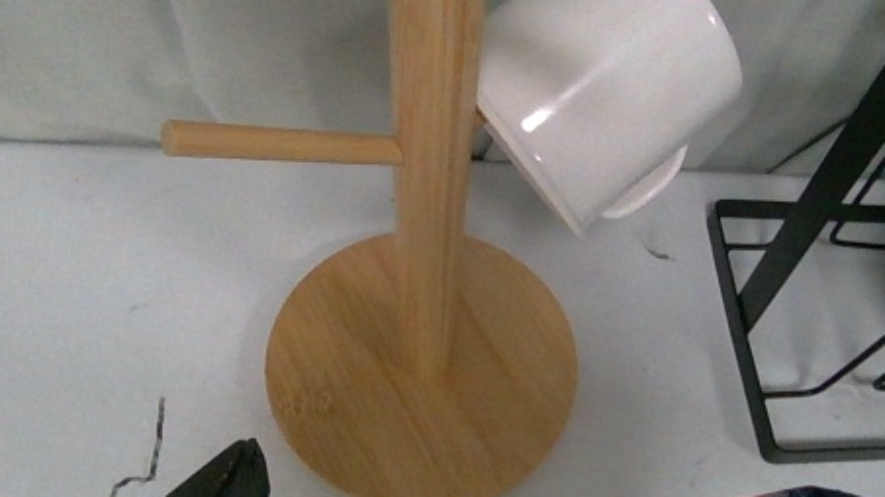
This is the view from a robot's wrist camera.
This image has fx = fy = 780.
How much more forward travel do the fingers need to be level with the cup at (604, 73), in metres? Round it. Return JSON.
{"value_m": 0.13}
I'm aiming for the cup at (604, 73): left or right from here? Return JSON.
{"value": "right"}
